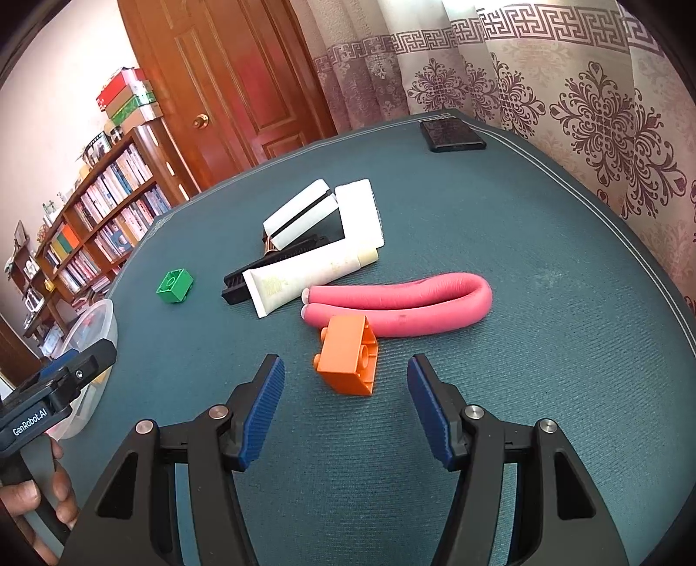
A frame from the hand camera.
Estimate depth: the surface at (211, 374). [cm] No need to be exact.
Approx. 17 cm
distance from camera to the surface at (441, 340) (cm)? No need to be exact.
Approx. 14 cm
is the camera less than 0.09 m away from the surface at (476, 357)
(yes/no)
No
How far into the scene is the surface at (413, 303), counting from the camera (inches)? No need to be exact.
Approx. 6 in
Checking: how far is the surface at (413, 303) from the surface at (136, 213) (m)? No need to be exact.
Approx. 1.48 m
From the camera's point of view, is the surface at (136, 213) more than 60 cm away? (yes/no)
Yes
